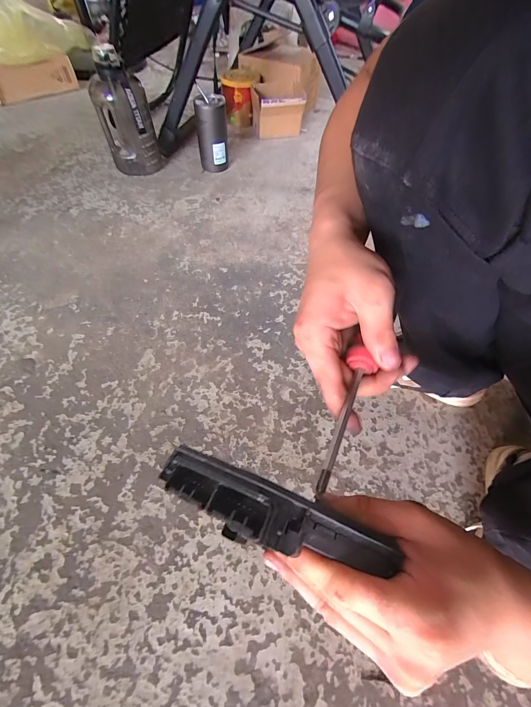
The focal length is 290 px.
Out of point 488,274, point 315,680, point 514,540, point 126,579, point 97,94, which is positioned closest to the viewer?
point 488,274

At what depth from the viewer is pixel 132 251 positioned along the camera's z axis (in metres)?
0.691

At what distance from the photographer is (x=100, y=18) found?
64.02 inches

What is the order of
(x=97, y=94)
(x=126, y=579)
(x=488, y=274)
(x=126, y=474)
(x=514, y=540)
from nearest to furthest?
(x=488, y=274)
(x=514, y=540)
(x=126, y=579)
(x=126, y=474)
(x=97, y=94)

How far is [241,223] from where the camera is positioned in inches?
30.48

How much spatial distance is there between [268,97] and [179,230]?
801mm

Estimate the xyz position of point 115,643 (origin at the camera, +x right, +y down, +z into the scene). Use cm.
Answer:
(-17.1, 33.0, 33.2)

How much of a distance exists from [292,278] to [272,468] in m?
0.420

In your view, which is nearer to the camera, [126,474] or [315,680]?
[315,680]

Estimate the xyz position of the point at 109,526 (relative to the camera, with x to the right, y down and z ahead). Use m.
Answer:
(-0.210, 0.232, 0.391)

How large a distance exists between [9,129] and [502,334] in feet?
4.692

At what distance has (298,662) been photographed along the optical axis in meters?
0.330

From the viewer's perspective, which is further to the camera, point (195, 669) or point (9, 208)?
point (9, 208)

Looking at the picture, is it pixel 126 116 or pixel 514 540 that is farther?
pixel 126 116

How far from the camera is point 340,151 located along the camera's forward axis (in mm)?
264

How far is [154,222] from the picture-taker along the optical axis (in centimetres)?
76.0

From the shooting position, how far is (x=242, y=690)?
1.039 ft

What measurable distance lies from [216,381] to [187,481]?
327 millimetres

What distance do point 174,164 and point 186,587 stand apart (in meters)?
1.076

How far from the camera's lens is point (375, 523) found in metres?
0.176

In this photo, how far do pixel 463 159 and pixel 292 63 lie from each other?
132.5 cm

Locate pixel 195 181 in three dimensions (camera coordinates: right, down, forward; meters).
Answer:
(-0.211, -0.522, 0.886)

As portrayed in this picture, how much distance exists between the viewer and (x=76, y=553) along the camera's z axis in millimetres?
375
